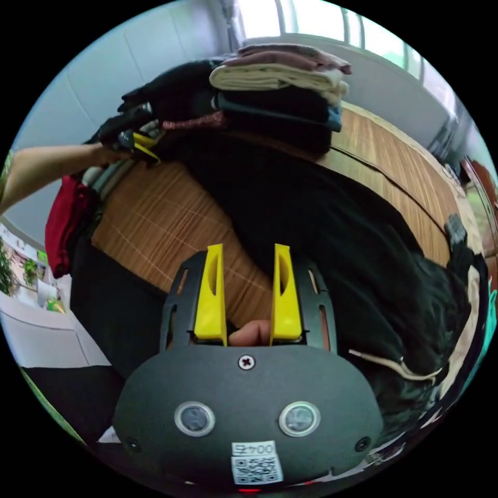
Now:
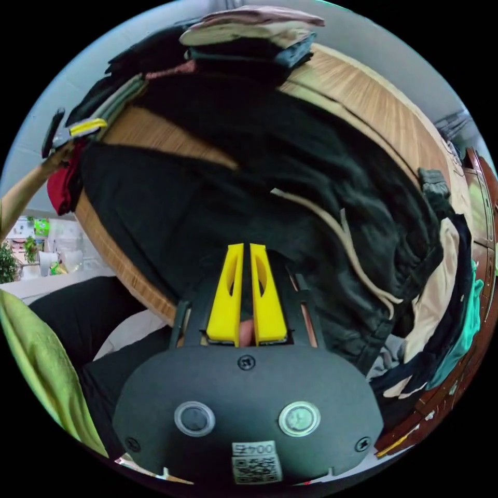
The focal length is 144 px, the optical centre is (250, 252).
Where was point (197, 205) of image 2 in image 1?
hidden
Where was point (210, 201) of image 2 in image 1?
hidden
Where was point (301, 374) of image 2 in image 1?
on the gripper
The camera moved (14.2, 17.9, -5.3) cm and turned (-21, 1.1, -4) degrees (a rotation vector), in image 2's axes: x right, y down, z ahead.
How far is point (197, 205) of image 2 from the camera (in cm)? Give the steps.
In image 1: hidden, so can't triangulate
Estimated depth ≈ 26.8 cm
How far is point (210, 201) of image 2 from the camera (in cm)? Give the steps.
In image 1: hidden, so can't triangulate
Estimated depth ≈ 26.7 cm
